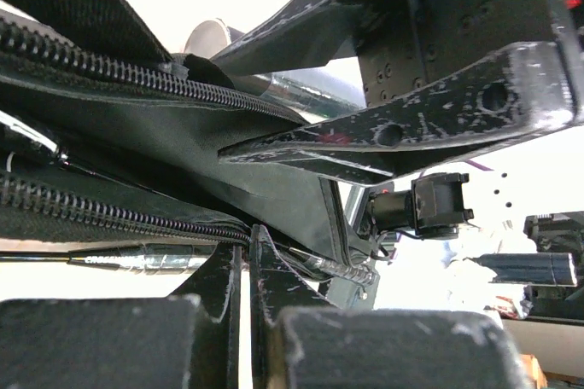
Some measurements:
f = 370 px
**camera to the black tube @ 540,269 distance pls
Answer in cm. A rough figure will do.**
79 cm.

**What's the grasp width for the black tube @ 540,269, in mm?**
68 mm.

